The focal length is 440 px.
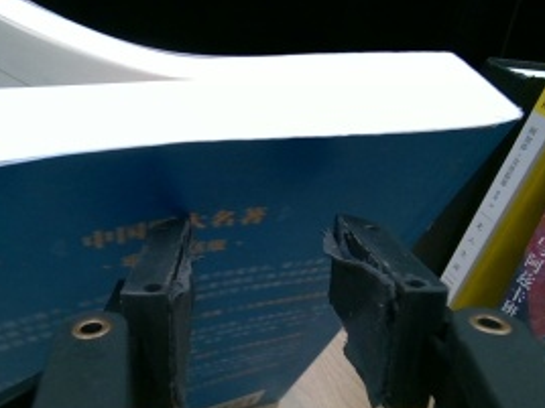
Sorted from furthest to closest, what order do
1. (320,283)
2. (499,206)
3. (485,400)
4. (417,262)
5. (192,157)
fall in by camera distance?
(499,206) → (320,283) → (192,157) → (417,262) → (485,400)

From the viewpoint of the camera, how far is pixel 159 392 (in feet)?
0.23

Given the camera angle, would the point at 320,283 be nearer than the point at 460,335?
No

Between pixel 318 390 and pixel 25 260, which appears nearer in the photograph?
pixel 25 260

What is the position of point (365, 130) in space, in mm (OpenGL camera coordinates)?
(25, 20, -124)

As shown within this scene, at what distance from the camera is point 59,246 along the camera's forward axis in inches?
4.32

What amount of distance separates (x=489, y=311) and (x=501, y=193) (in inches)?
7.76

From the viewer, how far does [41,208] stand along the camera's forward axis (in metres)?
0.10

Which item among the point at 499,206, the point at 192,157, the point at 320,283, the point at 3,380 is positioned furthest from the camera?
the point at 499,206

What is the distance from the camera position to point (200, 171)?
4.39 inches

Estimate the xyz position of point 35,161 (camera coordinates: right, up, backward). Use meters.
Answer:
(-0.051, 0.009, -0.090)

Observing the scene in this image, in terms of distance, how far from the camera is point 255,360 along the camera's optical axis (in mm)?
223

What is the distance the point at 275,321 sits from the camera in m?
0.20

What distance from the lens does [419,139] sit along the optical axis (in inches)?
5.28

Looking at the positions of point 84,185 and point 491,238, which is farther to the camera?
point 491,238

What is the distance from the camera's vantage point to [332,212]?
0.15 meters

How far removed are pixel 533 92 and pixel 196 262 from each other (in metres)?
0.20

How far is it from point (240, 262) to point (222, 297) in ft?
0.07

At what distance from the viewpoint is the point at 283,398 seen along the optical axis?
0.29 m

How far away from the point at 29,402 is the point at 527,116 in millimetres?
261

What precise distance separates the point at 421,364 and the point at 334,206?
0.07 m

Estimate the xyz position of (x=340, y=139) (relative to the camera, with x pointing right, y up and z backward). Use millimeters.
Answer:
(18, 17, -122)
